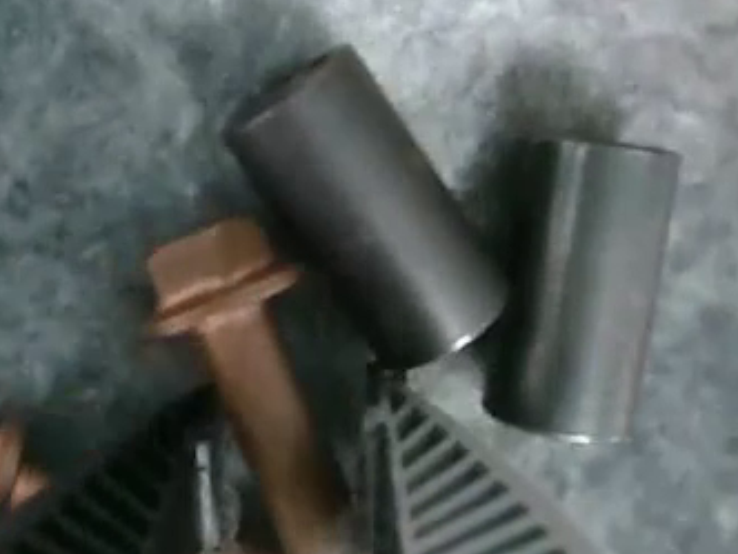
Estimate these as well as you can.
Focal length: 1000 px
Can you tell if the spot at pixel (641, 321) is more than 8 centimetres away from the camera?
yes

Find the depth of the spot at pixel (614, 259). Give it in centimeters.
The spot at pixel (614, 259) sits about 12.0 centimetres away.

dist the spot at pixel (274, 454) to the spot at pixel (614, 259)? Give it in centimeters.
I'd say 4.5 centimetres.

